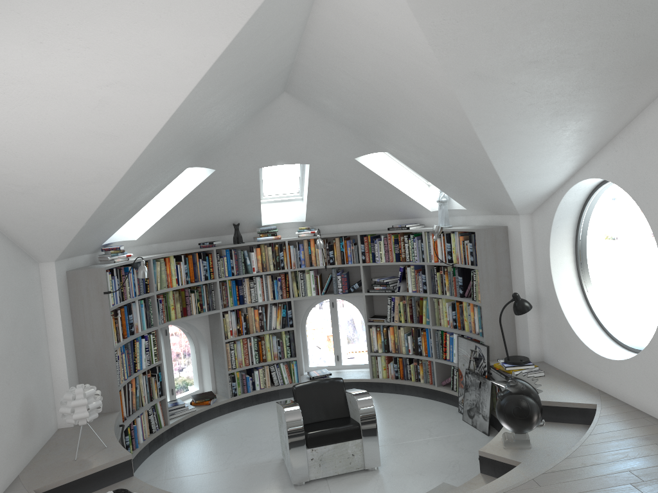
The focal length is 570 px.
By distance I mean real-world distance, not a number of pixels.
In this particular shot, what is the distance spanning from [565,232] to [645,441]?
6.84ft

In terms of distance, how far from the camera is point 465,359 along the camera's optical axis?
6191 mm

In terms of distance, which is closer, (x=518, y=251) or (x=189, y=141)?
(x=189, y=141)

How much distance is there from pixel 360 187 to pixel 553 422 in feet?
10.9

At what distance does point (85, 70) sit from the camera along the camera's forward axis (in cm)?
274

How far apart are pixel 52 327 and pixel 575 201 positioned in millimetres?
4774

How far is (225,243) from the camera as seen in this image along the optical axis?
24.2 feet

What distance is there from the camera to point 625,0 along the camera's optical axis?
2.83 m

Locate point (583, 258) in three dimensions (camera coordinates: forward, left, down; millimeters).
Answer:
(19314, -8618, 983)

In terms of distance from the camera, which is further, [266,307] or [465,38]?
[266,307]

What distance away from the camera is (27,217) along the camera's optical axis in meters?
4.10

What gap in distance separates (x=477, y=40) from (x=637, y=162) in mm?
1860

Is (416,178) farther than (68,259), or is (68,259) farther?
(416,178)

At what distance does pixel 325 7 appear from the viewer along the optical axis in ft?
10.2

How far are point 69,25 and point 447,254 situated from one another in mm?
4828

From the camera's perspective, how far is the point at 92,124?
3163 millimetres

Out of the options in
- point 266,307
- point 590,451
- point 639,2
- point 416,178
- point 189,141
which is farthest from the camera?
point 266,307

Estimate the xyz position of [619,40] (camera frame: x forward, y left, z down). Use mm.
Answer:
(3135, -1600, -1039)

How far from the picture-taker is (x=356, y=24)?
3128 mm

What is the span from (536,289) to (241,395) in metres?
3.77

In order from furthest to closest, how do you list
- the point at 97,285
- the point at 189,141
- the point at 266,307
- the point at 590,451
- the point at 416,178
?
the point at 266,307, the point at 416,178, the point at 97,285, the point at 189,141, the point at 590,451

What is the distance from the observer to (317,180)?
6.72 m

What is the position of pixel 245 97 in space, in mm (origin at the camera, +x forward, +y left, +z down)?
(4283, 631, -990)
